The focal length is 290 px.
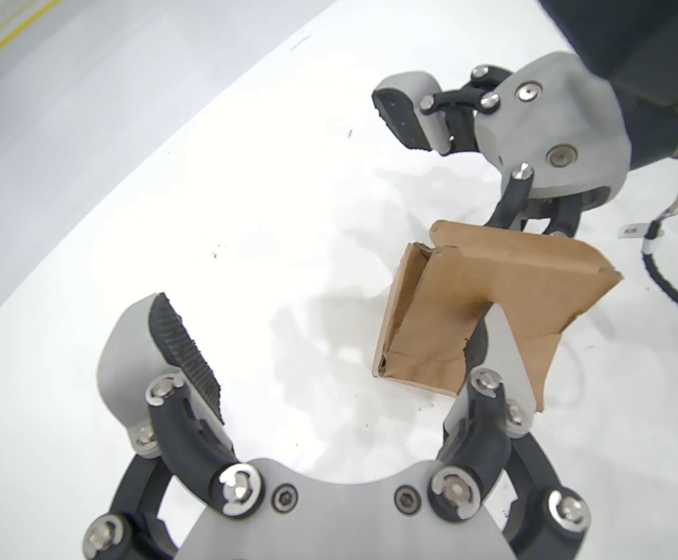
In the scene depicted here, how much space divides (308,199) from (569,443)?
0.292 metres

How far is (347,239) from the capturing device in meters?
0.258

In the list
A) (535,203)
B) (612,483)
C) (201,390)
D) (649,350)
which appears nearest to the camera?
(201,390)

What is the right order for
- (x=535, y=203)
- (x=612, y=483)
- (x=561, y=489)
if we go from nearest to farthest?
(x=561, y=489) → (x=535, y=203) → (x=612, y=483)

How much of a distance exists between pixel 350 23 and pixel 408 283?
382 millimetres

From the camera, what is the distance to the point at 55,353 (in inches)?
9.19

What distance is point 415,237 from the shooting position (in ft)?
0.842

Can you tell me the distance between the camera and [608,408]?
20.6 cm

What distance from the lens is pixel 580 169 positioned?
118 mm

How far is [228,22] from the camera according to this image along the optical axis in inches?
53.06

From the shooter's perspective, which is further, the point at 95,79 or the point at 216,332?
the point at 95,79

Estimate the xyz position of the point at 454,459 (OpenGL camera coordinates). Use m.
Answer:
(0.027, -0.042, -0.063)

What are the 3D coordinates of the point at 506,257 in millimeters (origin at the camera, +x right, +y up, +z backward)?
(63, 9, -108)

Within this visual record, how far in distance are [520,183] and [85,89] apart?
184.5 cm

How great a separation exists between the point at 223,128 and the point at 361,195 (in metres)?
0.162

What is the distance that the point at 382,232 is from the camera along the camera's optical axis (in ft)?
0.852

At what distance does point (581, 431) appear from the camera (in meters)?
0.202

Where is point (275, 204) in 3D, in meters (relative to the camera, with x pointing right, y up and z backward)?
(-0.058, 0.070, -0.271)

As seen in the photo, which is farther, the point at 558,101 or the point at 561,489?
the point at 558,101

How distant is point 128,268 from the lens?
25.6cm

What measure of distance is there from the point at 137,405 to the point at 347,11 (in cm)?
45.9

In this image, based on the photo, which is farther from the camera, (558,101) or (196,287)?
(196,287)

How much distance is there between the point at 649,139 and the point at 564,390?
0.604ft
